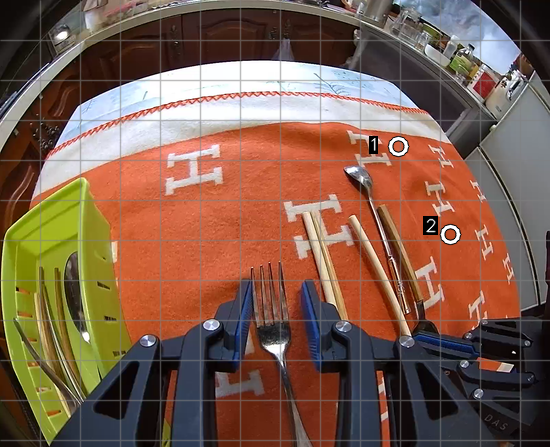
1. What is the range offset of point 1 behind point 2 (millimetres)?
41 millimetres.
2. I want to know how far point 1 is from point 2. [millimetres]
125 millimetres.
